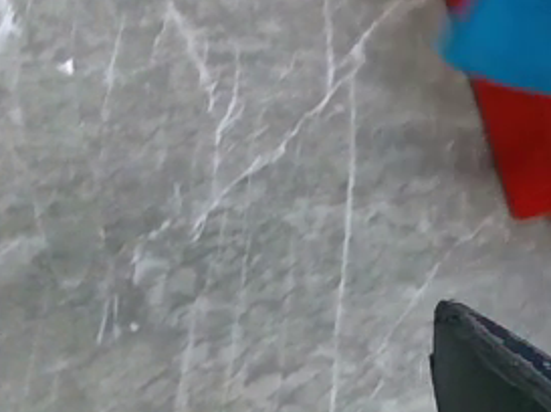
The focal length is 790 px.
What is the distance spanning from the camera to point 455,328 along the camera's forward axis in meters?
0.137

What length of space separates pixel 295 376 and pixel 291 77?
0.208 meters

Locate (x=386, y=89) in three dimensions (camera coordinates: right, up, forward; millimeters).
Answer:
(84, 88, 608)

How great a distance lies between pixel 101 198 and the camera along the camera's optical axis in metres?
0.453

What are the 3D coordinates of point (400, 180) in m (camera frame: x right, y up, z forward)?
(0.092, 0.018, 0.588)

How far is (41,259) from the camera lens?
16.66 inches

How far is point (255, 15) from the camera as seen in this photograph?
0.559m

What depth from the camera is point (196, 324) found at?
1.520 feet

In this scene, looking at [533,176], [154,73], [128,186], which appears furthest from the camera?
[533,176]

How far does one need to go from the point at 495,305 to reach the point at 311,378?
18.3 cm

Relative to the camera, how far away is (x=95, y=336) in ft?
1.400

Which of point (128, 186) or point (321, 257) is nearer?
point (128, 186)

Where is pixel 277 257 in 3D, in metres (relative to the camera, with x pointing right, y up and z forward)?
(0.001, -0.033, 0.508)

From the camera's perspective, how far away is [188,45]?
0.519m

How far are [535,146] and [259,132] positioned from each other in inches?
8.76

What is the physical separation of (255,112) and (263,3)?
89 mm

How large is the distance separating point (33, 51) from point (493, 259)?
0.372 meters

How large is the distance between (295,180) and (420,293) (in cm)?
12.4

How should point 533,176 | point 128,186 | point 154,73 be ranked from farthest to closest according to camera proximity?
point 533,176
point 154,73
point 128,186

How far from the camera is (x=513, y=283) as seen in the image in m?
0.622

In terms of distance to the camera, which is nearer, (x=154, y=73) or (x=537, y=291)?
(x=154, y=73)

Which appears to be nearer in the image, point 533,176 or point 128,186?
point 128,186

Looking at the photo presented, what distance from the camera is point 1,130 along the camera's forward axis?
17.02 inches
